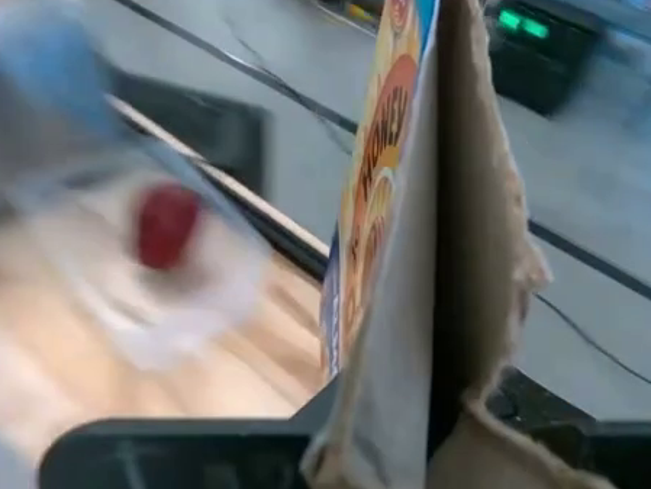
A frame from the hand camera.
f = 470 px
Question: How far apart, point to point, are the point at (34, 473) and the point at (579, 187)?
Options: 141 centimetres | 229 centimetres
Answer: 229 centimetres

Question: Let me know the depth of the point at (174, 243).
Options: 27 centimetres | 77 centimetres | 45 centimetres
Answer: 45 centimetres

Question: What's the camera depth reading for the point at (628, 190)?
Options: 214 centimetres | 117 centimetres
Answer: 214 centimetres

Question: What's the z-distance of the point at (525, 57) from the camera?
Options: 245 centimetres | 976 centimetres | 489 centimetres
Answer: 245 centimetres

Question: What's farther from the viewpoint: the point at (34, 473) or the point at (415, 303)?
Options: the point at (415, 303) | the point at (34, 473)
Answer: the point at (34, 473)

